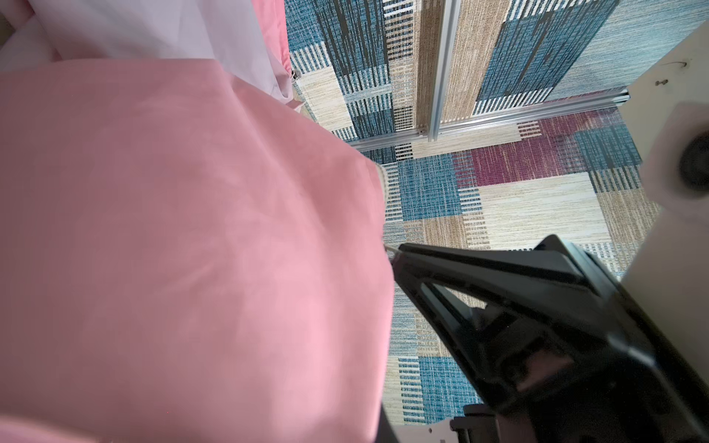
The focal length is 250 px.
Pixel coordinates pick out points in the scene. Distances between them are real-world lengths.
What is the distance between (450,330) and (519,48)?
0.759 meters

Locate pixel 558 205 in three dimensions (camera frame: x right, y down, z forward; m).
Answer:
(0.660, -0.025, 0.749)

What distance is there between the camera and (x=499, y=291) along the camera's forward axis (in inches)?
4.22

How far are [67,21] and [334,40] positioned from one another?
0.543 metres

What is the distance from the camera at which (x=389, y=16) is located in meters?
0.547

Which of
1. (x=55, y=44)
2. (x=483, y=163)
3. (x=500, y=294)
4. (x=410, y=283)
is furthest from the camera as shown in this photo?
(x=483, y=163)

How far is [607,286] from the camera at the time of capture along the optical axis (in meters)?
0.115

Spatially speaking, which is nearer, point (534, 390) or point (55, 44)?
point (534, 390)

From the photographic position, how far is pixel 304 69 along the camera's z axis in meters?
0.662

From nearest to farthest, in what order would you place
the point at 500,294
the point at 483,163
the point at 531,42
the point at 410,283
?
the point at 500,294, the point at 410,283, the point at 531,42, the point at 483,163

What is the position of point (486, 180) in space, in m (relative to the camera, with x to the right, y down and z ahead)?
(0.489, -0.107, 0.829)

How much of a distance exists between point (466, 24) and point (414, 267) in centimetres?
65.6

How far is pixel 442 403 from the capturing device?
71.4 centimetres

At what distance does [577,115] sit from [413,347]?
2.878ft

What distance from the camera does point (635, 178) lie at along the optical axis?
71.2 cm

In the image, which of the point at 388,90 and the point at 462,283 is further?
the point at 388,90

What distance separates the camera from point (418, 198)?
2.886 feet

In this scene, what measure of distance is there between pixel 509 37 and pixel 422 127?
13.67 inches

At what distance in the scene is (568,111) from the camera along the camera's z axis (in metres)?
0.804

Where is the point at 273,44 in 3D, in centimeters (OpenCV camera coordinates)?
(-10.5, -24.8, 38.5)

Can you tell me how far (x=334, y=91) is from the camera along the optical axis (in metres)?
0.737

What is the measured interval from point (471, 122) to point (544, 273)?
2.935ft

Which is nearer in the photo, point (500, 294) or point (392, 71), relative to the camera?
point (500, 294)
